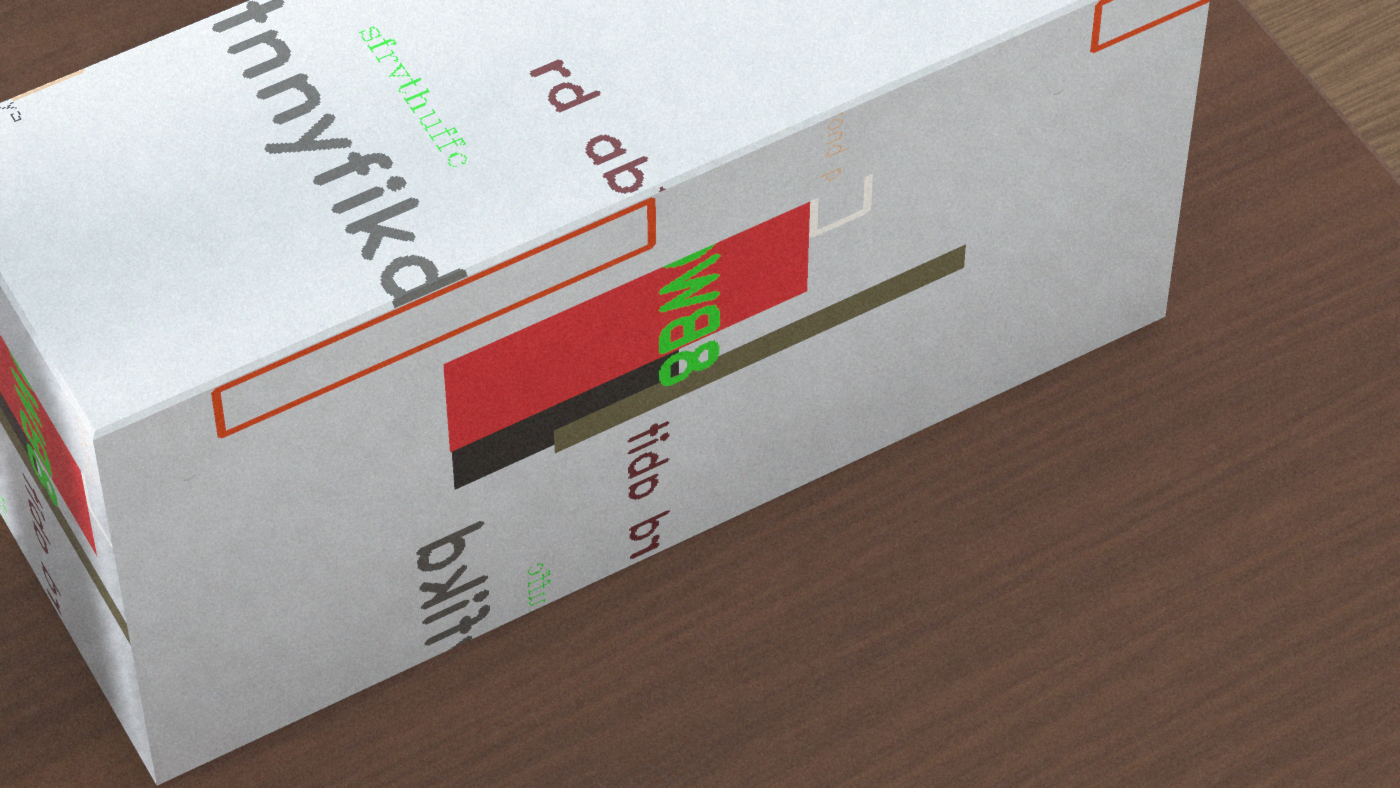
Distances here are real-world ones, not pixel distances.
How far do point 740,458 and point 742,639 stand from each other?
0.028 m

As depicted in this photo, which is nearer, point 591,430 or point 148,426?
point 148,426

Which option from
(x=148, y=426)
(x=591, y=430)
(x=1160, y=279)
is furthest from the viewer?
(x=1160, y=279)

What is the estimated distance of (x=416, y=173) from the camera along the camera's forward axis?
0.623m

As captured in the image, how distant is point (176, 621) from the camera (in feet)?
2.094

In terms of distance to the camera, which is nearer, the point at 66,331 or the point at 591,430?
the point at 66,331

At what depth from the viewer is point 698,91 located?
63.2cm

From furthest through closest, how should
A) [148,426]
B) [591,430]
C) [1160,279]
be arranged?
1. [1160,279]
2. [591,430]
3. [148,426]

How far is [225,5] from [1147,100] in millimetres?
175

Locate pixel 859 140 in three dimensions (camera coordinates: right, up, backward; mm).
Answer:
(23, 36, -638)

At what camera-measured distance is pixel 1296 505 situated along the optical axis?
0.699 meters

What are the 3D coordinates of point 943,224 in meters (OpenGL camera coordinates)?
(0.036, 0.025, -0.666)

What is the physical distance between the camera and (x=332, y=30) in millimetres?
638

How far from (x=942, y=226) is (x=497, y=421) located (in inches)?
2.96

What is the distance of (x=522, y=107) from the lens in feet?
2.067

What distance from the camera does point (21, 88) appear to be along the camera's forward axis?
0.750 m

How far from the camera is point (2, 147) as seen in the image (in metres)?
0.626

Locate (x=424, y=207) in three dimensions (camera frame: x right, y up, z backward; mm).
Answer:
(-38, 26, -619)

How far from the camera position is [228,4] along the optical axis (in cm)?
76.1

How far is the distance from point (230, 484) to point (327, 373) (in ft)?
0.073

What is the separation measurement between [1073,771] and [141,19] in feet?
0.698

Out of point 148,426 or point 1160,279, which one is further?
point 1160,279

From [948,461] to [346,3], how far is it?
12.9 cm
